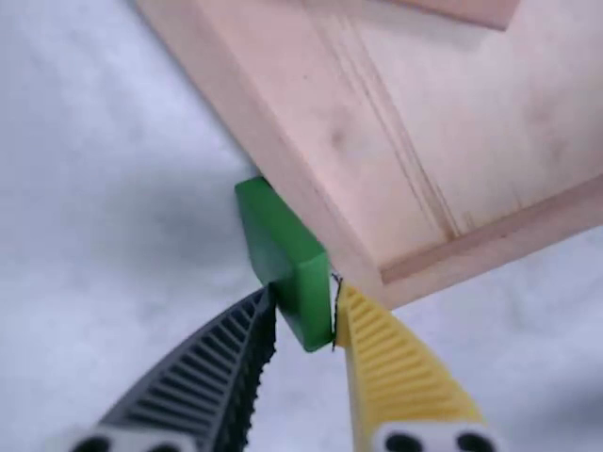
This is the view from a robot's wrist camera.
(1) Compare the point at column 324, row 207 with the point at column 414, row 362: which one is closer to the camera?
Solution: The point at column 414, row 362.
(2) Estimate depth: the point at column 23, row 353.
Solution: 16.7 centimeters.
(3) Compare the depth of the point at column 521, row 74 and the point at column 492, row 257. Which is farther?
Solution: The point at column 492, row 257.
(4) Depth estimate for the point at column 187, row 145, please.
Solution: 11.9 centimeters.
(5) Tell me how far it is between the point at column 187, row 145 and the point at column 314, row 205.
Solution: 3.9 centimeters.
